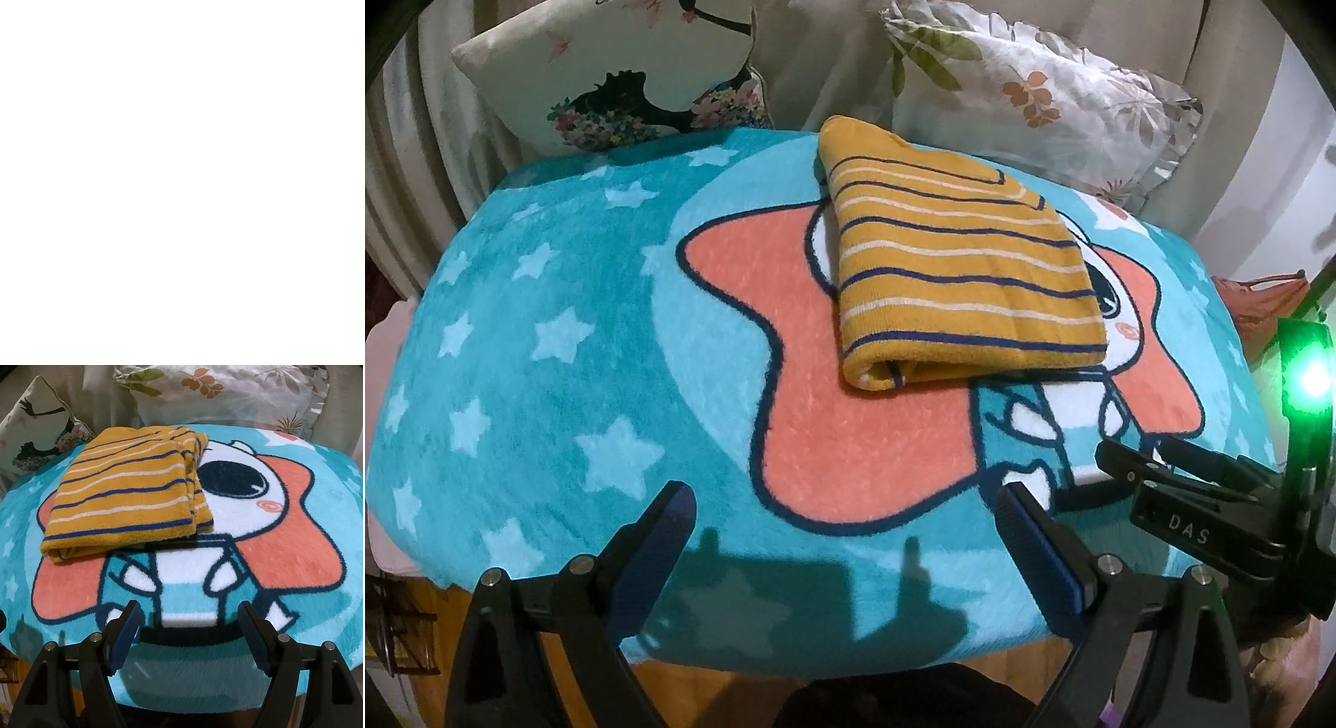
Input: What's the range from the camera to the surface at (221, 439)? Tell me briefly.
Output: From the viewpoint of this photo, the surface at (221, 439) is 292 millimetres away.
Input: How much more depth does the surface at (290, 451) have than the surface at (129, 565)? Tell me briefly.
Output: In this image, the surface at (290, 451) is behind the surface at (129, 565) by roughly 79 millimetres.
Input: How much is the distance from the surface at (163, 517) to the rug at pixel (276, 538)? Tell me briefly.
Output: The distance of the surface at (163, 517) from the rug at pixel (276, 538) is about 132 millimetres.
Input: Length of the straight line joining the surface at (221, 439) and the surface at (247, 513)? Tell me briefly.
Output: The distance separating the surface at (221, 439) and the surface at (247, 513) is roughly 199 millimetres.
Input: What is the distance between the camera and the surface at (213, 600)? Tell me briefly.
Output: From the lens, the surface at (213, 600) is about 157 millimetres away.
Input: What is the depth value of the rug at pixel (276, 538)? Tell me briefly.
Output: Along the camera's viewing axis, the rug at pixel (276, 538) is 181 millimetres out.
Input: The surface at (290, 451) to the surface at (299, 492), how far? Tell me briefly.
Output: distance from the surface at (290, 451) to the surface at (299, 492) is roughly 128 millimetres
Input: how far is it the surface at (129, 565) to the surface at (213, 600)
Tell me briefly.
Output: A string stretched from the surface at (129, 565) to the surface at (213, 600) would measure 98 millimetres.
